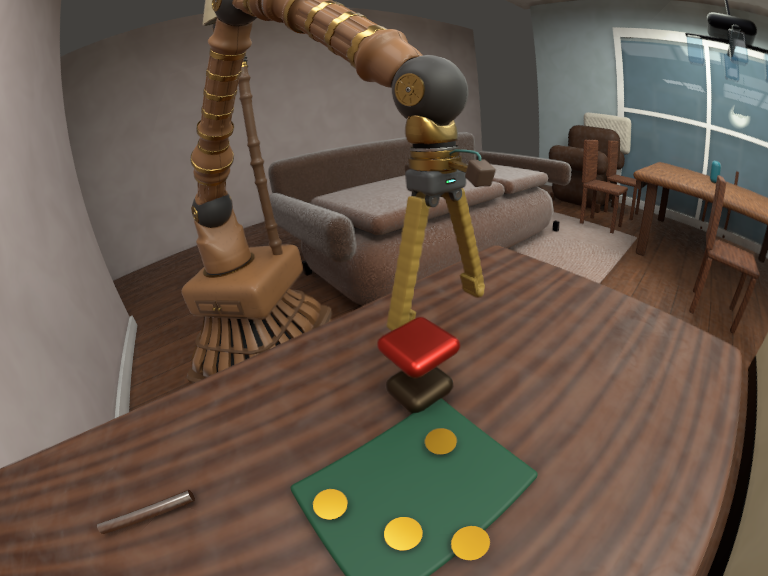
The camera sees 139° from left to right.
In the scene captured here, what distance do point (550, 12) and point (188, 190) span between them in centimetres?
602.2

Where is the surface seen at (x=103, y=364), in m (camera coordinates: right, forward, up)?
(-1.610, 1.276, -0.439)

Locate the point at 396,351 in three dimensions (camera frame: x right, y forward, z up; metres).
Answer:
(0.014, 0.358, -0.073)

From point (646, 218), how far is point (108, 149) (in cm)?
589.5

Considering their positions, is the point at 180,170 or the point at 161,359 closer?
the point at 161,359

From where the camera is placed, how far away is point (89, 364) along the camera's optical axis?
3.628 feet

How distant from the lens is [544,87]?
3.968 m

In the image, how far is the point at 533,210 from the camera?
2.464 metres

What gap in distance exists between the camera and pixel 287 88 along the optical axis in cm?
370.6

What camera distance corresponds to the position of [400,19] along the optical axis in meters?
4.111

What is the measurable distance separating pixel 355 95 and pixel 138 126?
3.215m

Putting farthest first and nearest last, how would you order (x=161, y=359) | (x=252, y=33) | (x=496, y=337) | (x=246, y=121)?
(x=252, y=33), (x=161, y=359), (x=246, y=121), (x=496, y=337)

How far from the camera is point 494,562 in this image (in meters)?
0.204

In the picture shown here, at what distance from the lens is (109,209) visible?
288.2cm

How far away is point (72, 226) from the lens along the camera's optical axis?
1300mm

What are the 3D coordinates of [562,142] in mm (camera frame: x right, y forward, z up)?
(2889, 4188, 2355)

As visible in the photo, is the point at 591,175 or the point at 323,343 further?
the point at 591,175

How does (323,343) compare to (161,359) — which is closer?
(323,343)

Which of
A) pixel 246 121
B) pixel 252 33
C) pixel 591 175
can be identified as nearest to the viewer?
pixel 246 121

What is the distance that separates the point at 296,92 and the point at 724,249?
5074mm

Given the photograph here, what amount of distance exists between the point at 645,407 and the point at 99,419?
74.91 inches

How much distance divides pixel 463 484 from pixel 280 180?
237.3cm

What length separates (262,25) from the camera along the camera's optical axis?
307.3 cm
